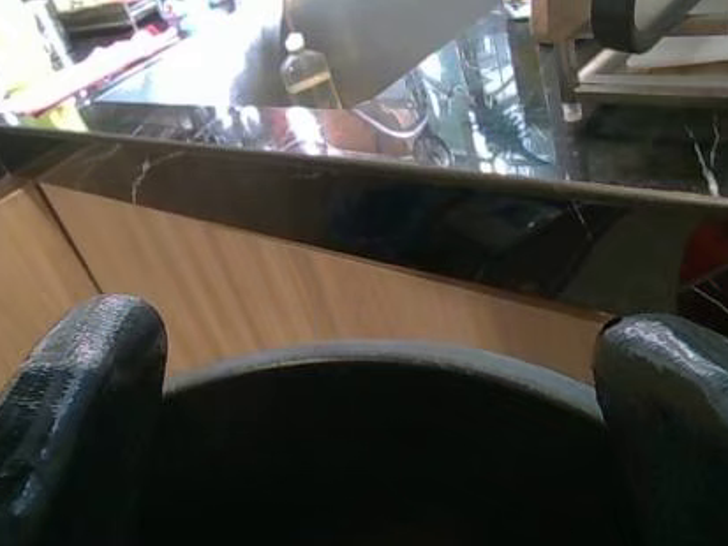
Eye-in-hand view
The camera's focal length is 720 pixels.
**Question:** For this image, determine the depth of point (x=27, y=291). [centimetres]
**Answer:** 125.8 cm.

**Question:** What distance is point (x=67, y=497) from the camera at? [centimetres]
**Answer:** 6.3 cm.

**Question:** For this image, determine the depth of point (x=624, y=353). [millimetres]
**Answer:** 95 mm.

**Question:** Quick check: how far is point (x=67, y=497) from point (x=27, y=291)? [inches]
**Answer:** 52.4 in.

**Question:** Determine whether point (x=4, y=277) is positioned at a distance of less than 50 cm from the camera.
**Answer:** No.

